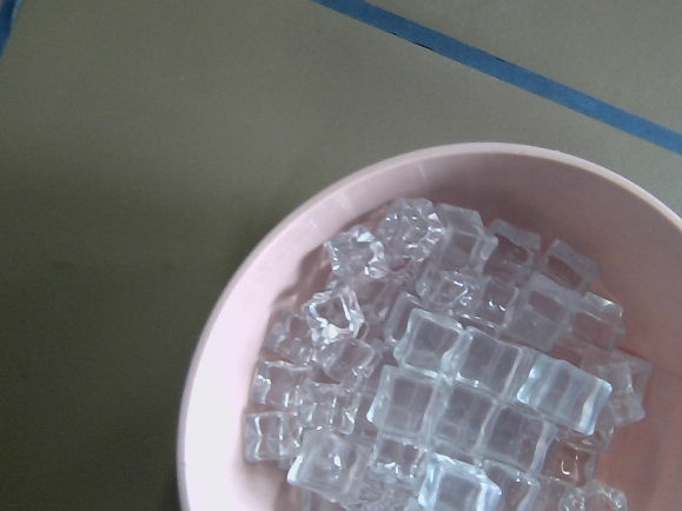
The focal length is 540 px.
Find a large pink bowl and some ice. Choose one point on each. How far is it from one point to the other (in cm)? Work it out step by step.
Large pink bowl: pixel (681, 464), depth ≈ 22.0 cm
Ice: pixel (561, 391), depth ≈ 20.0 cm
Offset in the image plane ≈ 6.5 cm
Depth offset = 22.0 - 20.0 = 2.0 cm
Distance = √(offset in the image plane² + depth offset²) = √(6.5² + 2.0²) = 6.8 cm
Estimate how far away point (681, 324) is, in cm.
21.5
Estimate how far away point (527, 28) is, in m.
0.280
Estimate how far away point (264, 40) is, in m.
0.270
